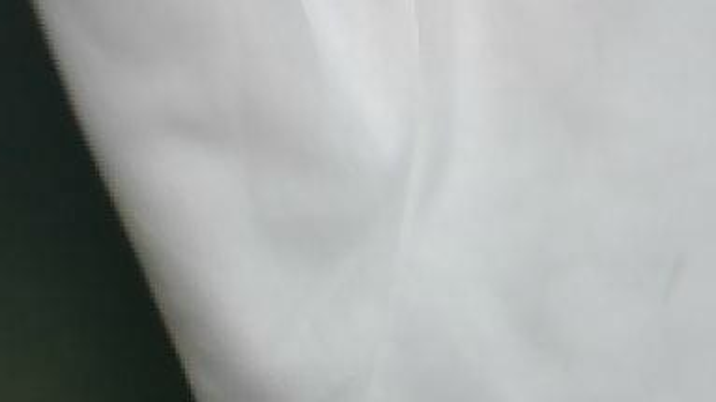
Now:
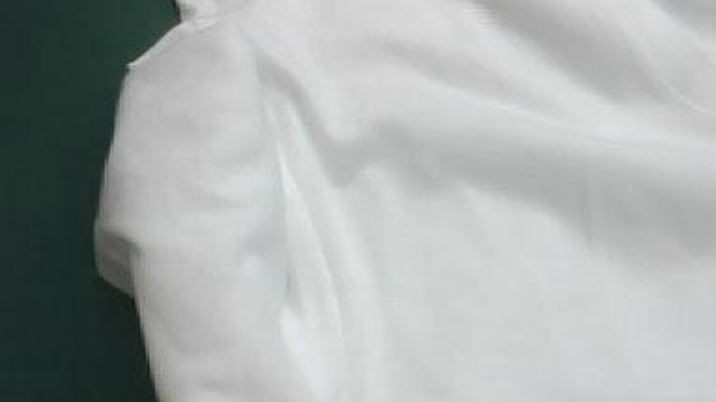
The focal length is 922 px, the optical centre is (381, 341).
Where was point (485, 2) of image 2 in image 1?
out of view
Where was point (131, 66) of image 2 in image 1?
out of view
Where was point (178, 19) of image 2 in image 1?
out of view
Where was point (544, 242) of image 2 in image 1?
out of view
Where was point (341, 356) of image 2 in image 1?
[417, 68]
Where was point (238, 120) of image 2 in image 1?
out of view
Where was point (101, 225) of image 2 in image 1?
out of view
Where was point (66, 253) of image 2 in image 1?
out of view
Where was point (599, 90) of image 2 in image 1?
out of view
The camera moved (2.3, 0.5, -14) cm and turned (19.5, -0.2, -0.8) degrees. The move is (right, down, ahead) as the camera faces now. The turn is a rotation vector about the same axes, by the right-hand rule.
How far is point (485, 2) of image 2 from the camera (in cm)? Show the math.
Match in image 1: out of view, so can't triangulate
Depth ~ 37.6 cm
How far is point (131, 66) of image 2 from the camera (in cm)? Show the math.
Match in image 1: out of view, so can't triangulate
Depth ~ 35.7 cm
